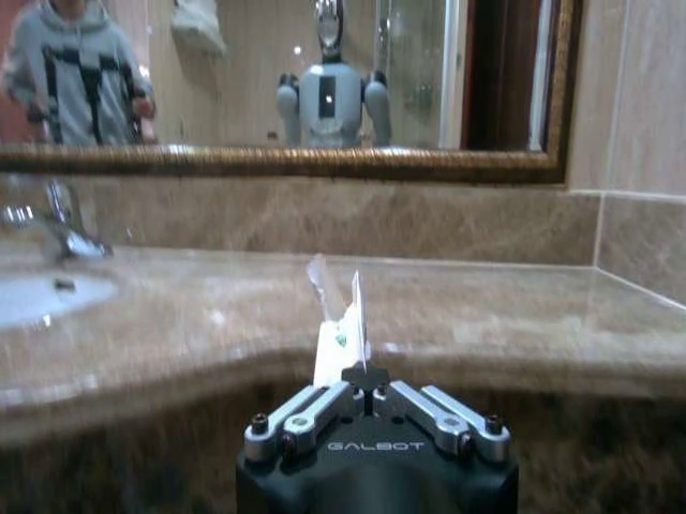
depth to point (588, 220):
73 cm
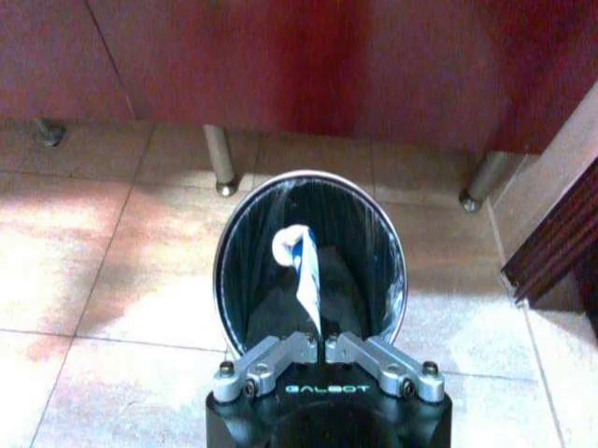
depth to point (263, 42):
46 cm
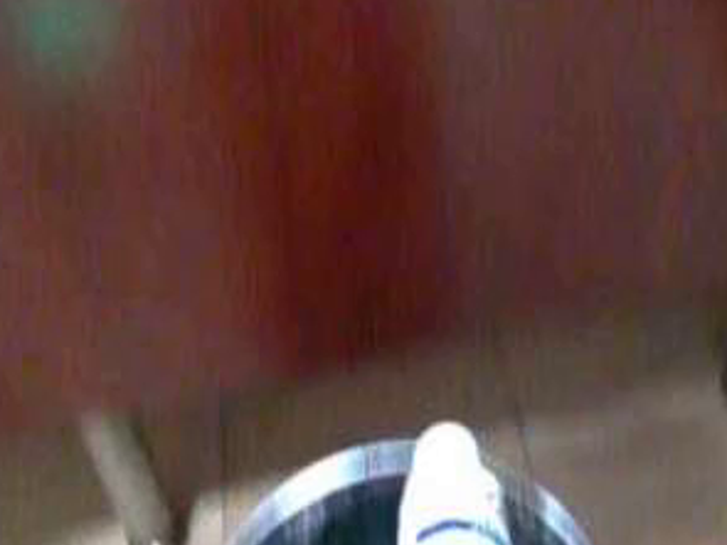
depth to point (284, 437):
81 cm
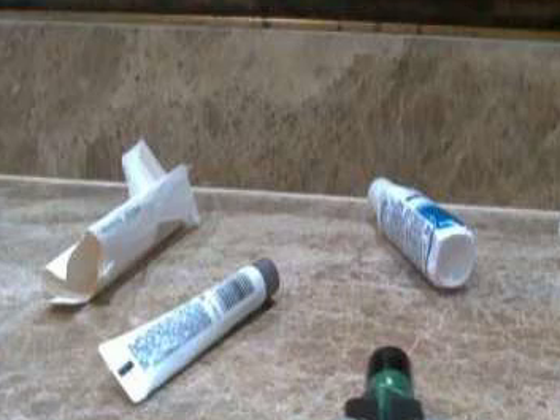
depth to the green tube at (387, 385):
23 cm
